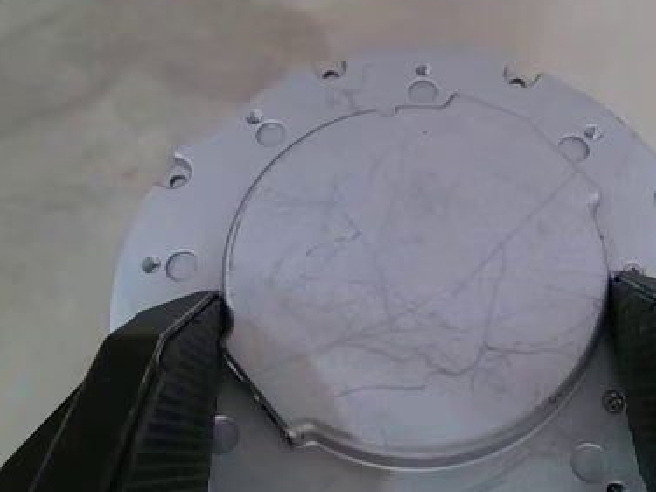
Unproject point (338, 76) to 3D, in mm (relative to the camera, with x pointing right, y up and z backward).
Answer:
(2, 30, -121)

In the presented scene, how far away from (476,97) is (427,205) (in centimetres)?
2.4

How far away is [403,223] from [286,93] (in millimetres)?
34

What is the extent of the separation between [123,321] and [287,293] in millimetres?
26

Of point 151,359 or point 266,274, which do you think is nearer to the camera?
point 151,359

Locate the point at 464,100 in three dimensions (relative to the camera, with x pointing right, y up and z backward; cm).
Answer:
(2.3, 2.4, -11.4)

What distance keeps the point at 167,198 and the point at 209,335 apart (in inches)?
1.30

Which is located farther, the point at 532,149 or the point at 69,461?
the point at 532,149

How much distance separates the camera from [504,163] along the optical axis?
0.11 meters

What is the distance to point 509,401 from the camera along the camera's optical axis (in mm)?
90

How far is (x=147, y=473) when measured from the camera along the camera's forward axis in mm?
66

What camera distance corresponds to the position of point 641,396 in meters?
0.09

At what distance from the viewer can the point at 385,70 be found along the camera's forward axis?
120 mm

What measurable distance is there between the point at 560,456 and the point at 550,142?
49mm

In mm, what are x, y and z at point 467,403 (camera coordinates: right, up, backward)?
(19, -21, -90)

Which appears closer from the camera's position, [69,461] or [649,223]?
[69,461]

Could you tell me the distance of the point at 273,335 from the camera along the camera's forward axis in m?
0.10

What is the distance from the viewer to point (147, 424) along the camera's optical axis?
67 mm

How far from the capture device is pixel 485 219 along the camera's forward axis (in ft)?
0.34

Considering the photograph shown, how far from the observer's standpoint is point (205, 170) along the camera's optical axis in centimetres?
11.4

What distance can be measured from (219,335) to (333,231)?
0.02 meters
